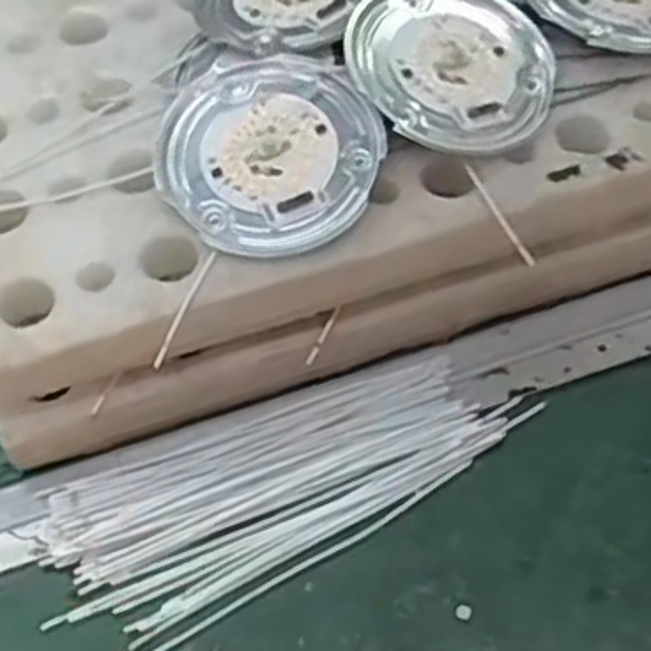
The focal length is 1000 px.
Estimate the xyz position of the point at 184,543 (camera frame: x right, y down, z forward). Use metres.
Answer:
(-0.065, 0.101, 0.451)

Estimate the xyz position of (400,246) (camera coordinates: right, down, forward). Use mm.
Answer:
(34, -36, 469)

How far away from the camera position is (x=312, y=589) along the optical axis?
440 mm

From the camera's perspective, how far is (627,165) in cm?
49.1

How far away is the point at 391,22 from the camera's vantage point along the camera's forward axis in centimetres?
51.6

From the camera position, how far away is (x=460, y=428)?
1.596 feet

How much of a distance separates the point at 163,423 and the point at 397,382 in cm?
11.9

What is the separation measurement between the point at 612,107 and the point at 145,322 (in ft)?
0.845

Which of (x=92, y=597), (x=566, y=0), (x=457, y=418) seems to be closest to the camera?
(x=92, y=597)

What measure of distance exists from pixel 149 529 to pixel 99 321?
99 mm

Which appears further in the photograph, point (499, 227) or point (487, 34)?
point (487, 34)

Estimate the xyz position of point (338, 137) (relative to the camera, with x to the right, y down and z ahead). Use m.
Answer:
(0.006, -0.089, 0.484)

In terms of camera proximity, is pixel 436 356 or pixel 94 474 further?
pixel 436 356

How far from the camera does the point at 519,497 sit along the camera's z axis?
0.467 m

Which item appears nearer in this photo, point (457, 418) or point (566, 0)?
point (457, 418)

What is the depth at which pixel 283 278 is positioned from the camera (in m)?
0.460

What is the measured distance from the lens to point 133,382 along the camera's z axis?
0.469 metres

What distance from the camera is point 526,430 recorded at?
0.491 meters

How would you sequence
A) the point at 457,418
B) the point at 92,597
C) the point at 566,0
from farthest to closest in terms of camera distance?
1. the point at 566,0
2. the point at 457,418
3. the point at 92,597

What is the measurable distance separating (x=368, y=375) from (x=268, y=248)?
0.091 meters

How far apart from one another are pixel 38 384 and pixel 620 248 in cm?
30.4

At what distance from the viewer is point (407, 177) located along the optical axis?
49.1 centimetres

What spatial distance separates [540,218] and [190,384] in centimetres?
18.5
